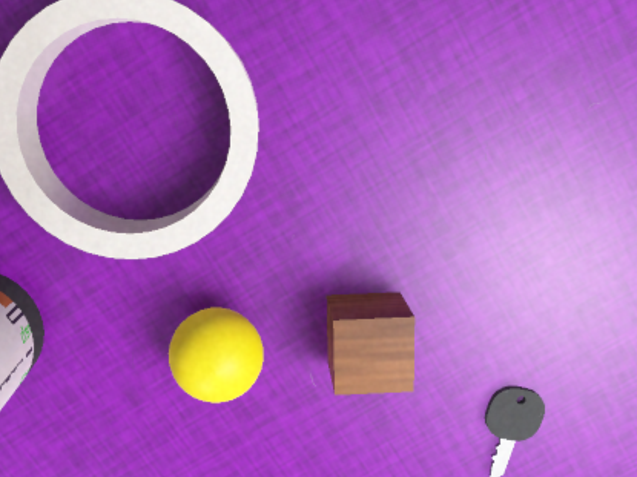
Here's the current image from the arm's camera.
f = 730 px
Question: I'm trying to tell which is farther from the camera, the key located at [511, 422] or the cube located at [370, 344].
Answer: key

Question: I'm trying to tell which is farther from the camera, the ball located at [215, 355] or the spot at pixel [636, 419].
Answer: spot at pixel [636, 419]

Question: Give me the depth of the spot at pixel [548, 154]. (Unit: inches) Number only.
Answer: 11.7

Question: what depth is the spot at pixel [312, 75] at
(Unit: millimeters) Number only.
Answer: 283

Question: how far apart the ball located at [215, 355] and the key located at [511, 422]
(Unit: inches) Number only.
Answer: 5.5

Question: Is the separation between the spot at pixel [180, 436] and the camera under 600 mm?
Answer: Yep.

